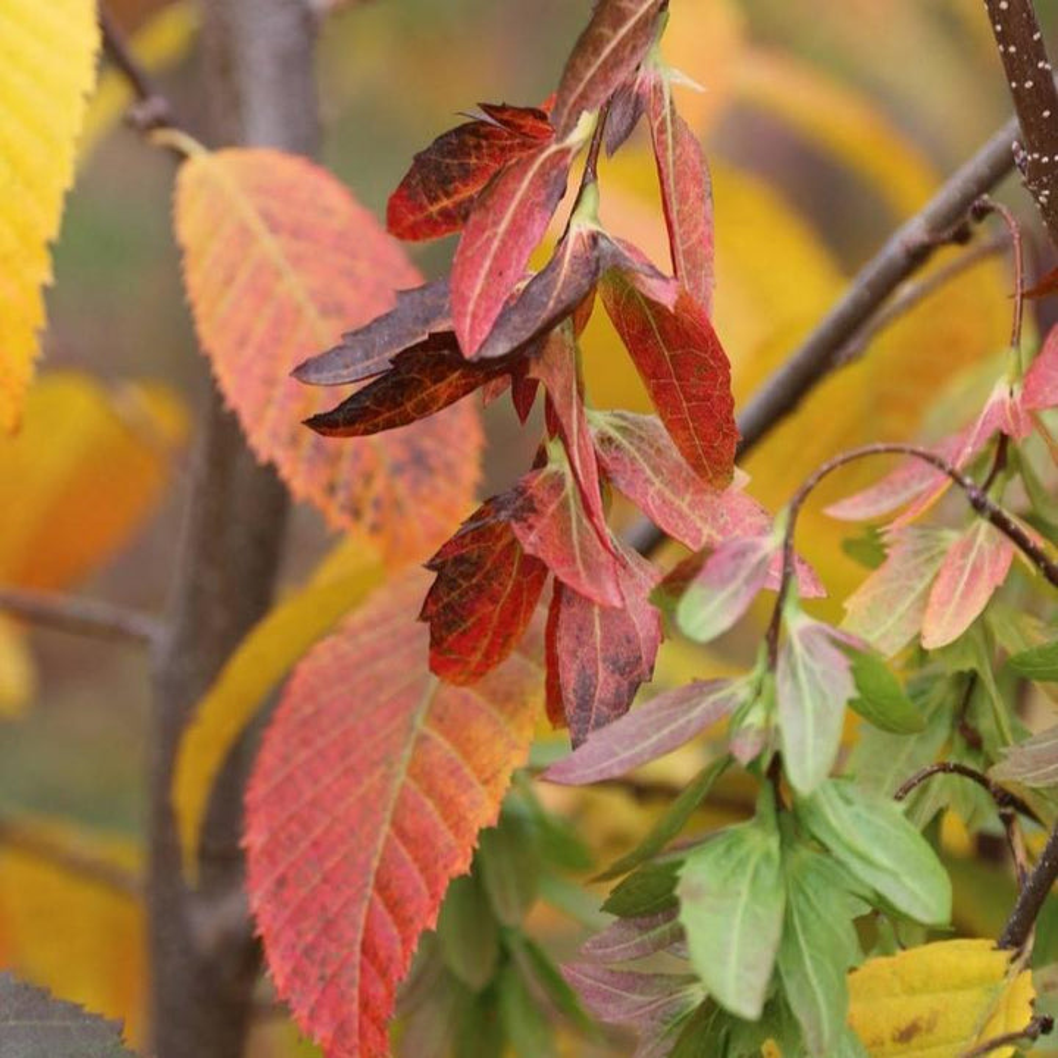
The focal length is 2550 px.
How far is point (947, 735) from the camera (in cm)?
44.4
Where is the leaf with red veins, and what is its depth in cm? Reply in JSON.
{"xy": [682, 191], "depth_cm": 40.9}
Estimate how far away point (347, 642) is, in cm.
51.4
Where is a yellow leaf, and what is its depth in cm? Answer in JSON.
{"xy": [260, 678], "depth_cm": 54.4}
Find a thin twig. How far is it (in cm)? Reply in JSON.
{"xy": [863, 300], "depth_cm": 51.8}
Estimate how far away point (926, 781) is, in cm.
43.9
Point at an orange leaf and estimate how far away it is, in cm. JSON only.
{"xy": [294, 312], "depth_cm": 54.1}
